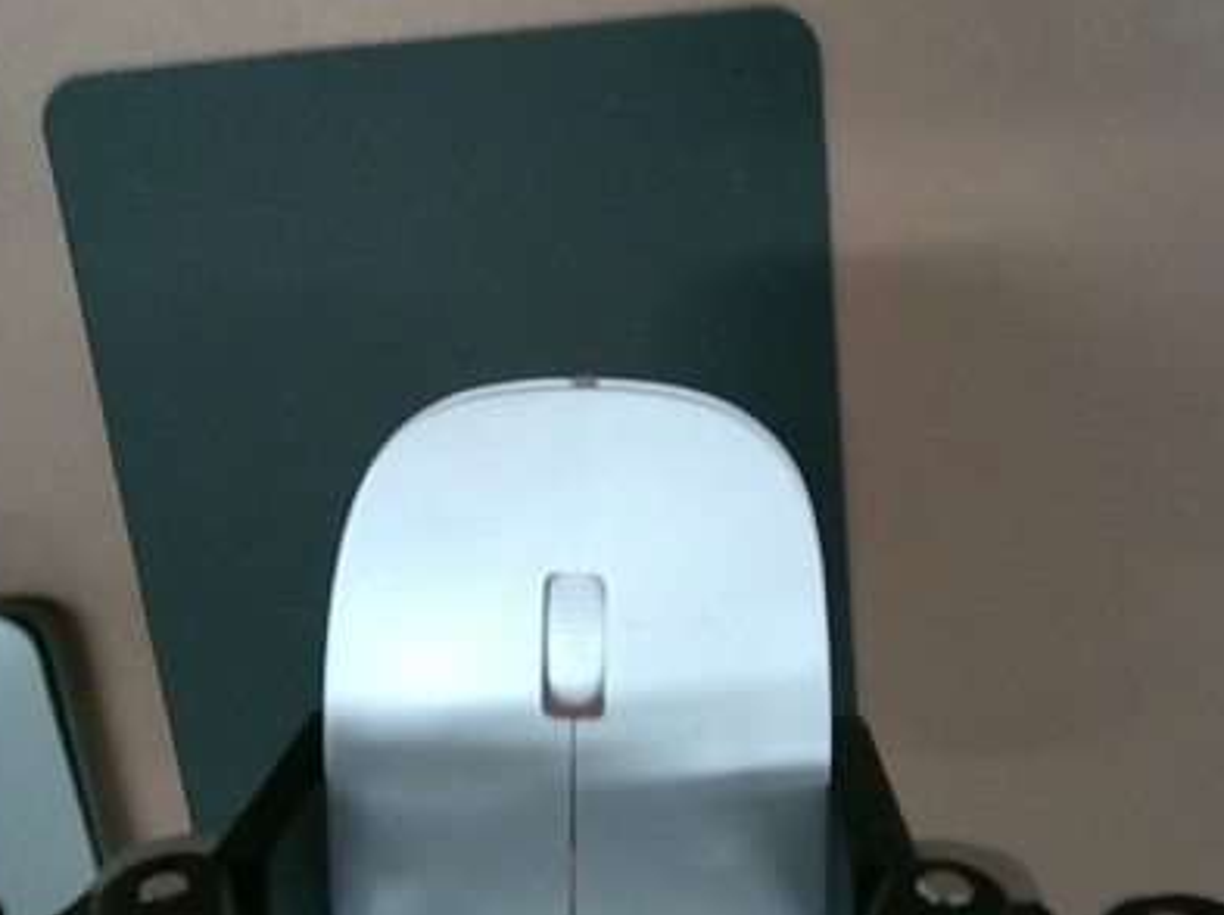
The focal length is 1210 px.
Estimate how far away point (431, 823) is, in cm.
13.9
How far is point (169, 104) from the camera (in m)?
0.25
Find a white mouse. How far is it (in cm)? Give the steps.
Pixel: (577, 645)
Opposite edges: (328, 734), (826, 734)
Apparent size = 826 - 328 = 498 px
Physical size: about 5.8 cm
Distance from the camera = focal length * physical size / apparent size = 1210 * 5.8 / 498 = 14.1 cm
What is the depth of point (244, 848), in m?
0.12
